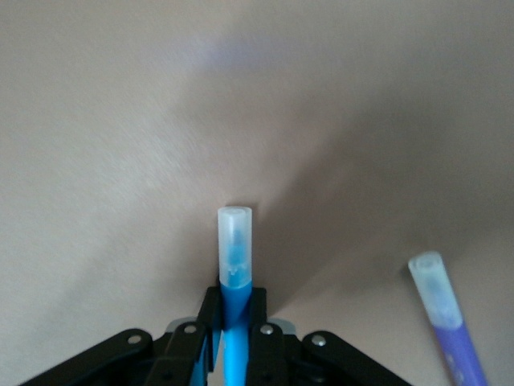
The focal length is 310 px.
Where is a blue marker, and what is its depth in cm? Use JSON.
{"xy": [234, 219], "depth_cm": 14.2}
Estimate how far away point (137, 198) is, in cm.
15.1
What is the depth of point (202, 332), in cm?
11.7
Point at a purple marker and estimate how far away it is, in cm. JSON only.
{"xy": [427, 267], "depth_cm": 15.5}
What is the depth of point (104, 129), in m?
0.144
